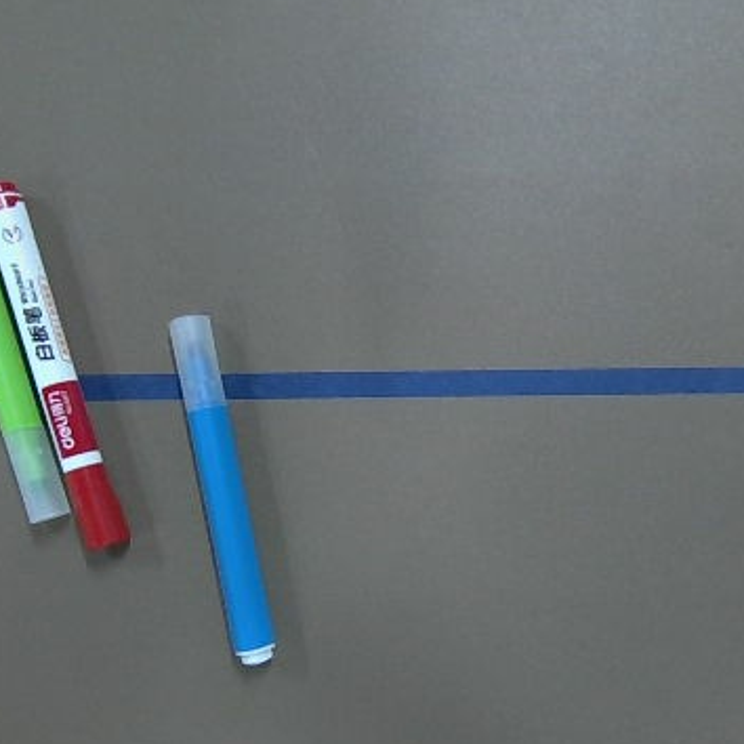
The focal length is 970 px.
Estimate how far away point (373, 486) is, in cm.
37.4
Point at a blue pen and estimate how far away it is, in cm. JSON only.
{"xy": [190, 333], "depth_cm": 36.5}
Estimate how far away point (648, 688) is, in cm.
37.0
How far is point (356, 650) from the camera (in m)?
0.374
